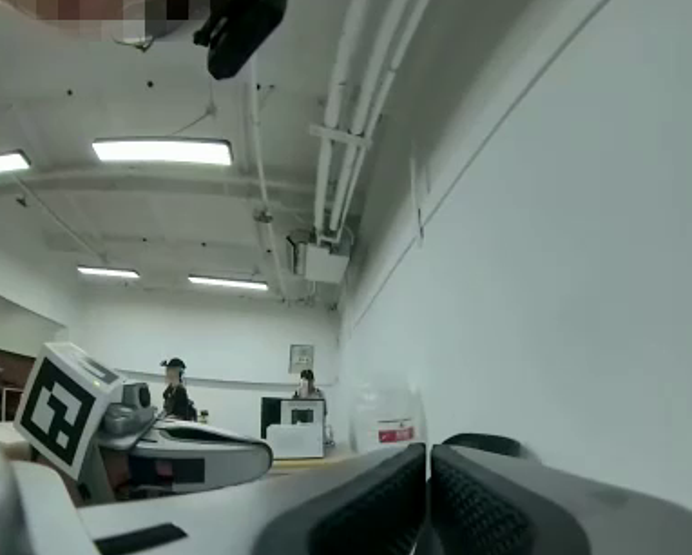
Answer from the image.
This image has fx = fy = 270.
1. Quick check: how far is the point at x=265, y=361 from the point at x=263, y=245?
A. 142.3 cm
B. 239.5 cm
B
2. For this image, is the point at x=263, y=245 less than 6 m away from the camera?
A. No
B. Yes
B
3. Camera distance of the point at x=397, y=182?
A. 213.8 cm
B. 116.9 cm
A
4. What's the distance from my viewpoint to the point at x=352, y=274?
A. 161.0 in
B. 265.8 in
A
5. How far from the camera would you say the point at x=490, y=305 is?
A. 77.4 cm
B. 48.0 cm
A
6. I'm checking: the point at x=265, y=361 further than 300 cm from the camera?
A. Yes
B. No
A
